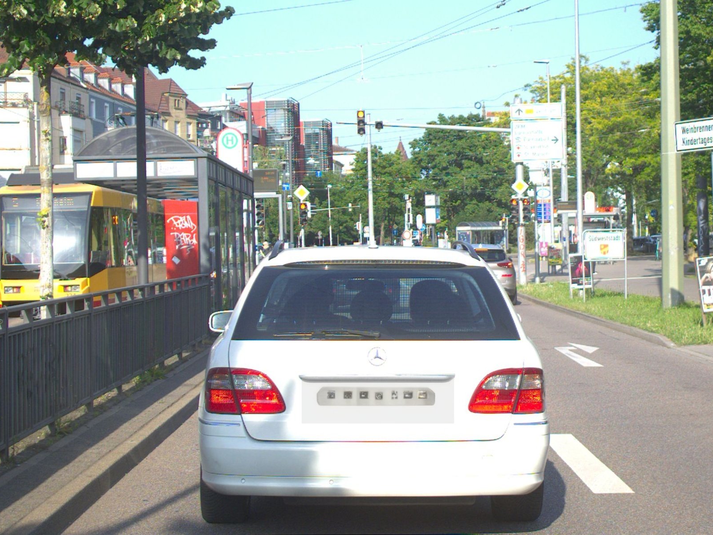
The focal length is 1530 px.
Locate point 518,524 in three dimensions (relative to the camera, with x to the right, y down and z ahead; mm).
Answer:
(823, 1297, 7748)

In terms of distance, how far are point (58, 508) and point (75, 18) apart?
17.6ft

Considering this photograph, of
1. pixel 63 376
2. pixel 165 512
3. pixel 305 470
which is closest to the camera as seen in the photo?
pixel 305 470

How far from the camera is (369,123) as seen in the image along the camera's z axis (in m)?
51.4

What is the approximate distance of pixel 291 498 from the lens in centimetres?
688

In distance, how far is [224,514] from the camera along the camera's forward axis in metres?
7.66

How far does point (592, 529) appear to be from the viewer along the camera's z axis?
8.00 meters

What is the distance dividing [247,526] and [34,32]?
6269 mm

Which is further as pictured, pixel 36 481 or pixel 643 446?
pixel 643 446

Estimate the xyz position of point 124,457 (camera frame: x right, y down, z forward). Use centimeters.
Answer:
(-151, 123, 997)

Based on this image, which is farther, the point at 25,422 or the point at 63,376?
the point at 63,376

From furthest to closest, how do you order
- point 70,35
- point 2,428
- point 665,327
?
point 665,327 → point 70,35 → point 2,428

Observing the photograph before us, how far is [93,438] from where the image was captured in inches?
425

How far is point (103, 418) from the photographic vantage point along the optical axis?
11984mm

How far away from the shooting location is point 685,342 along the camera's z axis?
23.1 m

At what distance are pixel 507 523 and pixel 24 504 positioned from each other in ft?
8.70

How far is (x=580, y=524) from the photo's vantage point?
812cm

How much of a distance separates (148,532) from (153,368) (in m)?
7.20

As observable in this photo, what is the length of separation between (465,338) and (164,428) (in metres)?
4.53

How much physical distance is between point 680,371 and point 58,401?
9564 millimetres

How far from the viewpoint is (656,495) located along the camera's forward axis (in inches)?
360

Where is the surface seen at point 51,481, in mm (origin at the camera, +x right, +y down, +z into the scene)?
(-1779, 1235, 8918)

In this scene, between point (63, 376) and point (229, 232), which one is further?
point (229, 232)
